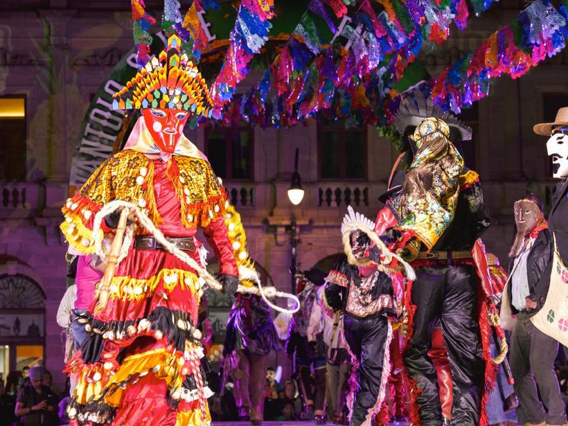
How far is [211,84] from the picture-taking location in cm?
1376

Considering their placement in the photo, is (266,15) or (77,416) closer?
(77,416)

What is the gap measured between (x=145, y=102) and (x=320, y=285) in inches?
325

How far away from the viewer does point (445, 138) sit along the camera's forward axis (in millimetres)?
7353

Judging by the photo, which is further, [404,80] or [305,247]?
[305,247]

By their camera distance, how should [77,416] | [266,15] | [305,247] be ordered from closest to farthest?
[77,416]
[266,15]
[305,247]

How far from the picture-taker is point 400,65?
1299 cm

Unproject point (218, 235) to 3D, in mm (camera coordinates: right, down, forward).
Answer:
(-412, 140, 7228)

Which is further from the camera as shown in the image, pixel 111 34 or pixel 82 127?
pixel 111 34

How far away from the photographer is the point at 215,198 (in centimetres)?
717

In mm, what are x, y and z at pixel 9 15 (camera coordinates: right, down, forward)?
(-6873, -4944, 28479)

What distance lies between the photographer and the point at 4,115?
2886 cm

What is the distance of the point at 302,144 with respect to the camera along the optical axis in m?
28.9

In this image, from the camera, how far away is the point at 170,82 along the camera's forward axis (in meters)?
7.22

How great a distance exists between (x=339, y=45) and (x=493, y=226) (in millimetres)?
16586

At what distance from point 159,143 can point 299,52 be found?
5977mm

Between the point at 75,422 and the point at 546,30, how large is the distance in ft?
19.5

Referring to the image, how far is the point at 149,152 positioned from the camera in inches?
277

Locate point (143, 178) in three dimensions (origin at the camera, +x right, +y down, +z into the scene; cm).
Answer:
(-85, -21, 690)

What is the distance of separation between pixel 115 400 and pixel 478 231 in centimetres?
256

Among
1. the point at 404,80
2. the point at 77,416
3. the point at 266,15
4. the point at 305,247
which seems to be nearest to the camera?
the point at 77,416

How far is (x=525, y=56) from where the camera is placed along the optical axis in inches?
431

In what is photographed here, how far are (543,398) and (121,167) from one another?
14.6 feet
